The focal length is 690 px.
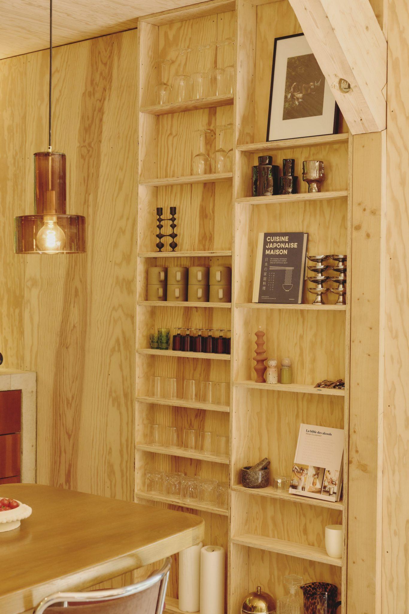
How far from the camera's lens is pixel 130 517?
239 cm

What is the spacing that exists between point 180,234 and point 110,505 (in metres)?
1.77

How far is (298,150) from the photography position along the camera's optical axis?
3.48 meters

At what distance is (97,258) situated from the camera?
164 inches

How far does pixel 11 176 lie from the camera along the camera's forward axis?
4.59 m

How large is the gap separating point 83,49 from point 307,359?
2357 mm

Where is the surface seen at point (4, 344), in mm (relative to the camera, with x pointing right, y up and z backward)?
(-1322, -251, -4594)

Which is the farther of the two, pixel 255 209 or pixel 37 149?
pixel 37 149

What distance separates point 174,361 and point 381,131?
5.48 feet

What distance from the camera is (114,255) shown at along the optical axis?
4.09 meters

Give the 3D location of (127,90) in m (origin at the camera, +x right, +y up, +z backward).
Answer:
(-0.45, 1.26, -4.05)

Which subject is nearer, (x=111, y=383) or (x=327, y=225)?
(x=327, y=225)

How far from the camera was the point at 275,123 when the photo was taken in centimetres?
343

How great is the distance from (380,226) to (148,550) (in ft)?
5.47

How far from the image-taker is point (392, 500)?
3078 millimetres

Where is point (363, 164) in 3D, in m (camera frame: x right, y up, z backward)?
(0.69, 0.62, -3.02)

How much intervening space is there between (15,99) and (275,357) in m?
2.52

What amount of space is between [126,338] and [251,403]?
0.88 meters

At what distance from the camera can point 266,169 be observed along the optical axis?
134 inches

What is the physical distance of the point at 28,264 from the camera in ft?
14.8
